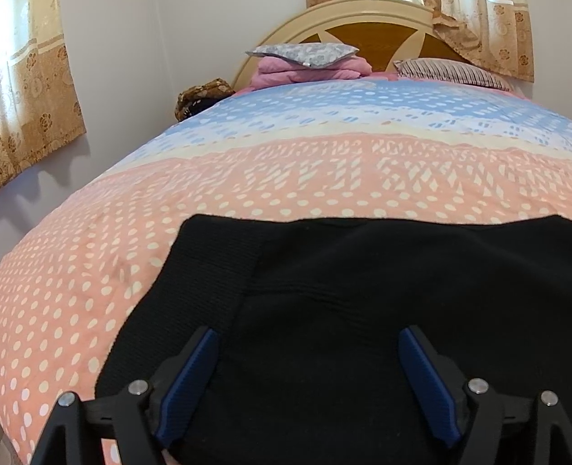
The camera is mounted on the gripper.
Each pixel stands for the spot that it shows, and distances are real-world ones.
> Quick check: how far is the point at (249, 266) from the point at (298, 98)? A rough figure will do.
Roughly 76 cm in a straight line.
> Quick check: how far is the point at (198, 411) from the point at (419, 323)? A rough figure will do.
Roughly 9 cm in a straight line.
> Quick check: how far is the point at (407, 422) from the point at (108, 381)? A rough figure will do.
Roughly 12 cm in a straight line.
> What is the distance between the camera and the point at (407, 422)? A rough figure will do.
The camera is 7 cm from the point at (407, 422).
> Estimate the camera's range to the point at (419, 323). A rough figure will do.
About 10 cm.
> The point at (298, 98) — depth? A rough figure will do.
Approximately 77 cm.
